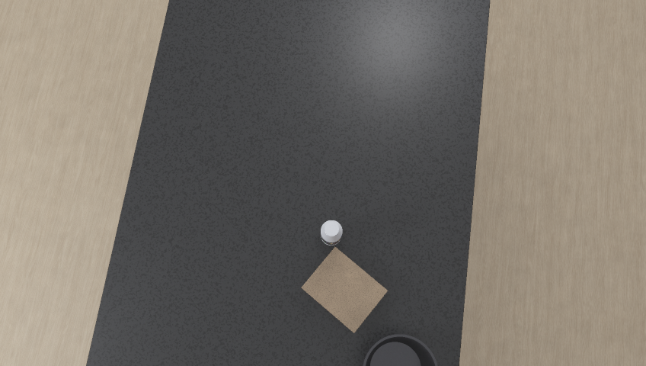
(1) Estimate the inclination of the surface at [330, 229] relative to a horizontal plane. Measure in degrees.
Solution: 0
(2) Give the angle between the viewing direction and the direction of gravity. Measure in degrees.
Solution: 12
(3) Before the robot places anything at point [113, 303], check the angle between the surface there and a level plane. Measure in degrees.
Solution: 0
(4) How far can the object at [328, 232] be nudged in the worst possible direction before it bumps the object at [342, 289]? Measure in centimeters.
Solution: 0.7
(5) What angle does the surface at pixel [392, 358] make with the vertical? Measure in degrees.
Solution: 90
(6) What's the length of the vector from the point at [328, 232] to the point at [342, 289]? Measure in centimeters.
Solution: 14.4
